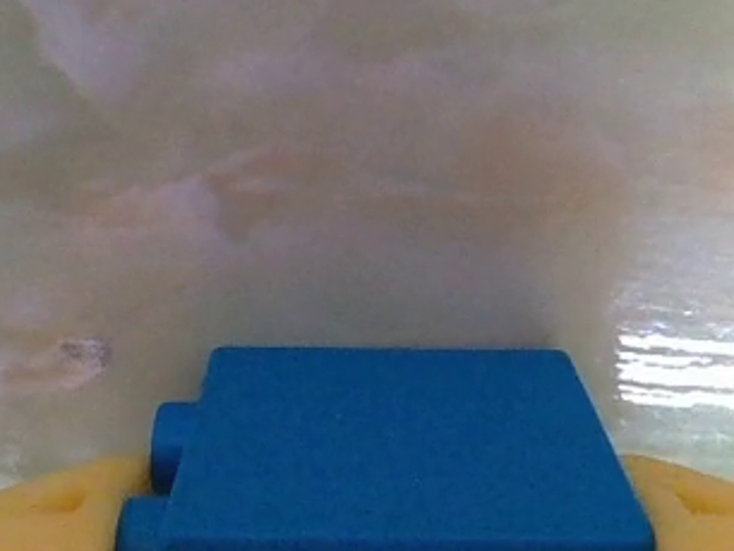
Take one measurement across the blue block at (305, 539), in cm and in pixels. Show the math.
Real span ≈ 4.3 cm
Edge pixels: (118, 539), (651, 539)
Apparent span = 651 - 118 = 533 px
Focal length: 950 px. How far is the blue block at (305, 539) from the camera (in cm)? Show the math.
Distance = focal length × real span / apparent span = 950 × 4.3 / 533 = 7.7 cm
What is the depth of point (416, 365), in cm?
9.9
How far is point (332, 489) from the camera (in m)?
0.078
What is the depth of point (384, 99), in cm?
9.5
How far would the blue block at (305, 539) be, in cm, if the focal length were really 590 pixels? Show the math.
Distance = focal length × real span / apparent span = 590 × 4.3 / 533 = 4.8 cm
